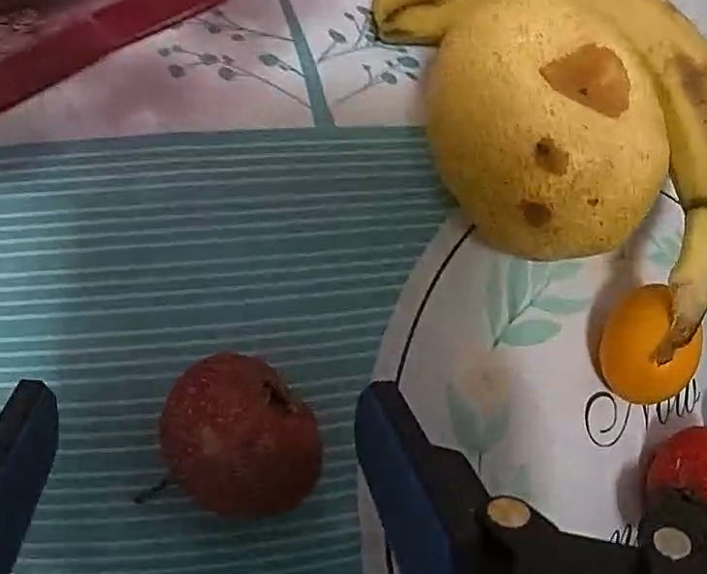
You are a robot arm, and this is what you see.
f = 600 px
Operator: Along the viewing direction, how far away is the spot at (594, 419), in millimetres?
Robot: 168
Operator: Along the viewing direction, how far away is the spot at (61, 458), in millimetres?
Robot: 121
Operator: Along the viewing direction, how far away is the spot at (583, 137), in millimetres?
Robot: 127
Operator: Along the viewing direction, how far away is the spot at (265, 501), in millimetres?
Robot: 110
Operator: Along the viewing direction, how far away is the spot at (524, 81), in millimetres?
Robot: 130
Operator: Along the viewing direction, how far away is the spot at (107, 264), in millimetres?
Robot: 138
